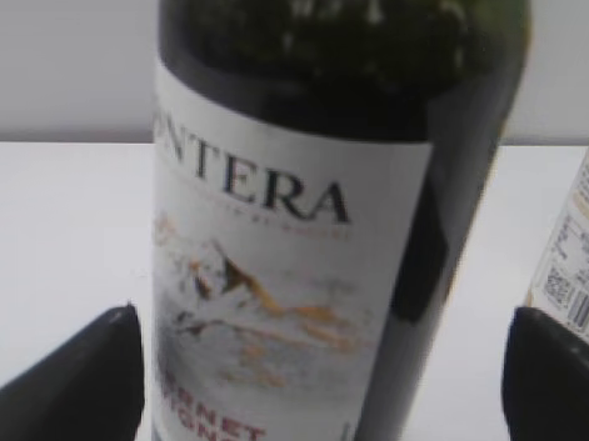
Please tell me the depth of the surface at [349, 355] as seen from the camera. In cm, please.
I'd say 10.7 centimeters.
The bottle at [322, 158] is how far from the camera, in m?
I'd estimate 0.084 meters.
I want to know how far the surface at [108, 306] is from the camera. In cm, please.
Estimated at 24.1 centimeters.
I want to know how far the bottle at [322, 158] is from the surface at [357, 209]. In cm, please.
1.0 centimeters or so.
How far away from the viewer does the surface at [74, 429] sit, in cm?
It's roughly 9.2 centimeters from the lens.
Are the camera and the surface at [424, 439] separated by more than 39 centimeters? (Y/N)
N
